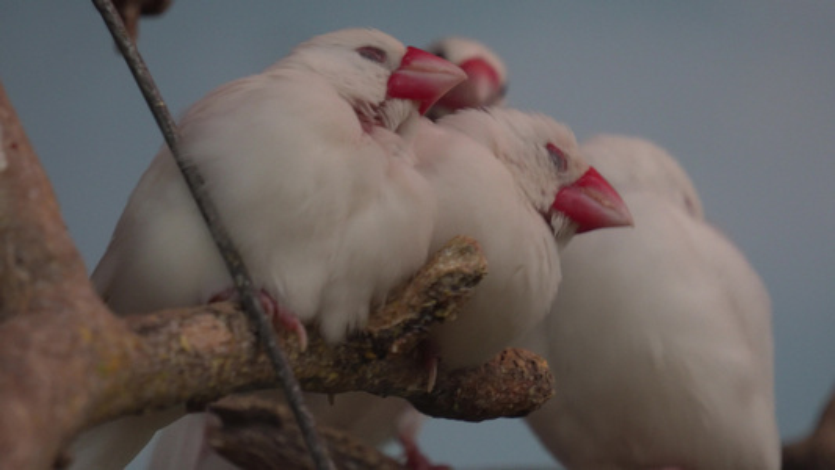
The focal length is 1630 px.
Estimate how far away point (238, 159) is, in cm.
26.1
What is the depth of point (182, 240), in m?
0.26
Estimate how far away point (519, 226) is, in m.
0.29
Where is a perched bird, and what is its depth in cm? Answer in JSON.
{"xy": [398, 409], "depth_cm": 34.3}
